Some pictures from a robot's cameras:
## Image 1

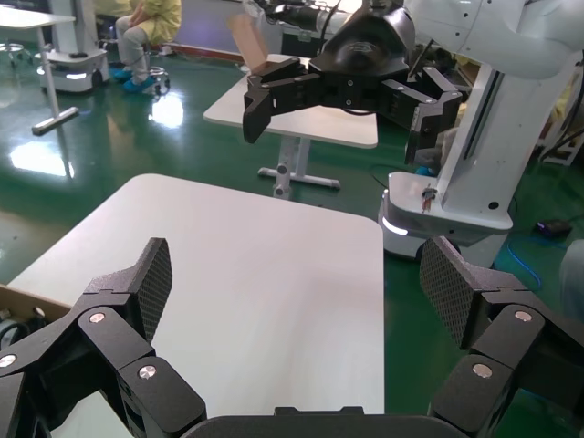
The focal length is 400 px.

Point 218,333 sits 0.58m from the camera.
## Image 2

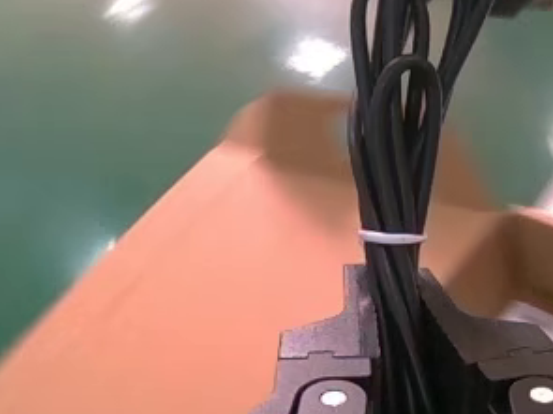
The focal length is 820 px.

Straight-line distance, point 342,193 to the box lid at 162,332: 0.11m.
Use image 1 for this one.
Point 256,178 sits 2.55m from the camera.
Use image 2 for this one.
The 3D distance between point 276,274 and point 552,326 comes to 0.13m.
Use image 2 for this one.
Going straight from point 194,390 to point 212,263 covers 0.08m.
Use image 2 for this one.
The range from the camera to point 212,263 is 0.41m.
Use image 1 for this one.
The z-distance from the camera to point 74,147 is 2.62m.
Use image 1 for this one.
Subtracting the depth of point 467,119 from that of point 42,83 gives 1.86m.
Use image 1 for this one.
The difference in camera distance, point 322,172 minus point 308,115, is 1.26m.
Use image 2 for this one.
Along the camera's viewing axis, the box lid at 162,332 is 0.39m out.
